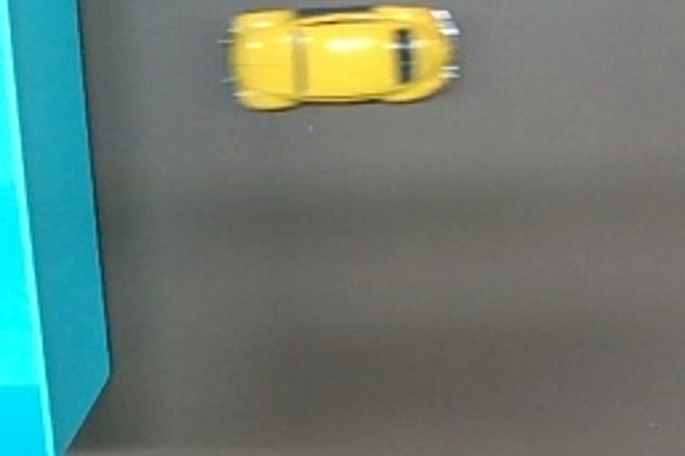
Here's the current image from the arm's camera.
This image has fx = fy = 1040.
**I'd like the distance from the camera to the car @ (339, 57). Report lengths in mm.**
I'd estimate 476 millimeters.

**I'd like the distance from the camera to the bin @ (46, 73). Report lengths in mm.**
I'd estimate 460 millimeters.

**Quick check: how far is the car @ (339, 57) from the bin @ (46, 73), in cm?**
Roughly 13.1 centimeters in a straight line.

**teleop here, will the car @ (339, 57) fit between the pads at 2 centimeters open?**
no

